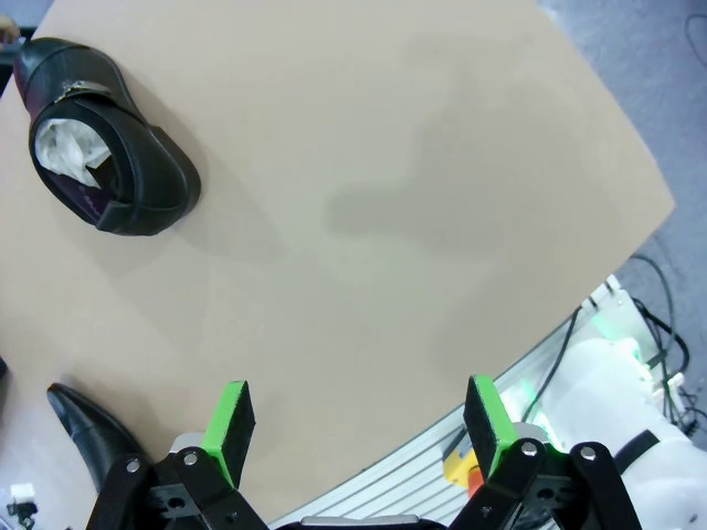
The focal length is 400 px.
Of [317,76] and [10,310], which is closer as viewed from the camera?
[317,76]

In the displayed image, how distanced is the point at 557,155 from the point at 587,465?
0.903 ft

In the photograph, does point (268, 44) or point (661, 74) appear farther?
point (661, 74)

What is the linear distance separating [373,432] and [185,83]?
37.0cm

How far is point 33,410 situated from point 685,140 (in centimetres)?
179.8

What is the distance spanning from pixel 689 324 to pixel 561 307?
53.96 inches

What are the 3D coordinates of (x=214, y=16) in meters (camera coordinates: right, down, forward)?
(-0.119, -0.212, 0.276)

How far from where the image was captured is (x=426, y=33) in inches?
10.68

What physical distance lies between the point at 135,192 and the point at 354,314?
0.20 m

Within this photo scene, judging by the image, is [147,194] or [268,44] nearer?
[147,194]

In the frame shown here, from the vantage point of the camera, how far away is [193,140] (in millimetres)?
309

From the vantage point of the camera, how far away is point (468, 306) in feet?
1.09

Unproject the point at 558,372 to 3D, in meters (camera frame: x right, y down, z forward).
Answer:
(0.258, 0.133, 0.455)

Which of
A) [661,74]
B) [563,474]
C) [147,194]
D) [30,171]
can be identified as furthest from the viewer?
[661,74]

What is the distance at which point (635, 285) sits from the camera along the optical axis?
1017mm

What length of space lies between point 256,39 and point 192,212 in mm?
157

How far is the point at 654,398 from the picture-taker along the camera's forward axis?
377 millimetres

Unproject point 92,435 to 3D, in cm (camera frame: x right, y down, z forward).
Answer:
(-30.5, 19.4, 36.5)

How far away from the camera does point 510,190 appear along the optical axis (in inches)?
11.88

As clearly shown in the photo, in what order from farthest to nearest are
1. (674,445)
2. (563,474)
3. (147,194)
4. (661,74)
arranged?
(661,74)
(674,445)
(147,194)
(563,474)

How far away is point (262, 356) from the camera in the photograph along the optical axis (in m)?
0.36

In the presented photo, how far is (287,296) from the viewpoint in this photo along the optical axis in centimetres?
34.3

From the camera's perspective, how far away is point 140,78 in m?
0.29
